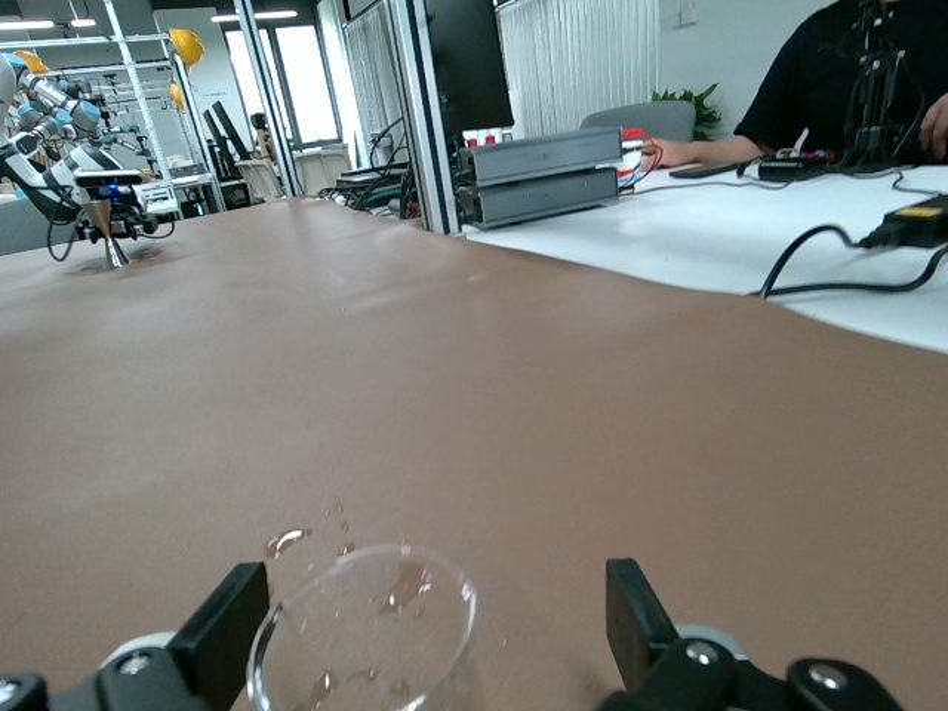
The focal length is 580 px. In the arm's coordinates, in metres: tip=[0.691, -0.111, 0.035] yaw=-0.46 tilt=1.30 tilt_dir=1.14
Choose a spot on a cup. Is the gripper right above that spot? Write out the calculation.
Cup: pixel (374, 636)
Where the gripper would land: (461, 674)
Offset right in the image ≈ -0.032 m
Offset up in the image ≈ 0.019 m
Image right, in the arm's axes = (cos(yaw), sin(yaw)) = (cos(-0.46), sin(-0.46)) = (0.896, -0.444)
Image up, in the arm's axes = (-sin(yaw), cos(yaw)) = (0.444, 0.896)
Move = offset right × image right + offset up × image up = -0.032 × (0.896, -0.444) + 0.019 × (0.444, 0.896) = (-0.020, 0.031) m
Goal = tip + move = (0.691, -0.111) + (-0.020, 0.031) = (0.671, -0.080) m
Distance to move = √((-0.020)² + 0.031²) = 0.037 m
Lined up (within 0.02 m)? 0.037 ≥ 0.02, so no
